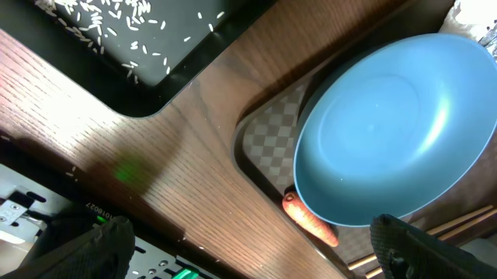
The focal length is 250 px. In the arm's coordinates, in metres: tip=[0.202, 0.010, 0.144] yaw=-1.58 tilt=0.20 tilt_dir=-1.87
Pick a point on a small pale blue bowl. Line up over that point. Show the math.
Small pale blue bowl: at (399, 122)
Where the gripper would land: (217, 95)
Gap right in the image: about 0.193 m
Gap up in the image: about -0.039 m
Image right, in the arm's axes = (cos(yaw), sin(yaw)) = (cos(-1.58), sin(-1.58)) = (-0.009, -1.000)
Image up, in the arm's axes = (-sin(yaw), cos(yaw)) = (1.000, -0.009)
Move = gap right * image right + gap up * image up = 0.193 * (-0.009, -1.000) + (-0.039) * (1.000, -0.009) = (-0.041, -0.193) m
Goal = tip + move = (0.202, 0.010) + (-0.041, -0.193) = (0.161, -0.183) m
Length of the move = sqrt((-0.041)^2 + (-0.193)^2) = 0.197 m
Lined up to begin with (within 0.02 m)? 0.197 >= 0.02, so no
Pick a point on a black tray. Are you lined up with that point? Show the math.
Black tray: at (137, 101)
Where the gripper would land: (217, 95)
Gap right in the image: about -0.063 m
Gap up in the image: about 0.005 m (measured in the arm's xy plane; from this camera angle, the point appears below the landing spot)
Image right, in the arm's axes = (cos(yaw), sin(yaw)) = (cos(-1.58), sin(-1.58)) = (-0.009, -1.000)
Image up, in the arm's axes = (-sin(yaw), cos(yaw)) = (1.000, -0.009)
Move = gap right * image right + gap up * image up = -0.063 * (-0.009, -1.000) + 0.005 * (1.000, -0.009) = (0.006, 0.063) m
Goal = tip + move = (0.202, 0.010) + (0.006, 0.063) = (0.208, 0.073) m
Length of the move = sqrt(0.006^2 + 0.063^2) = 0.063 m
Lined up (within 0.02 m)? 0.063 >= 0.02, so no
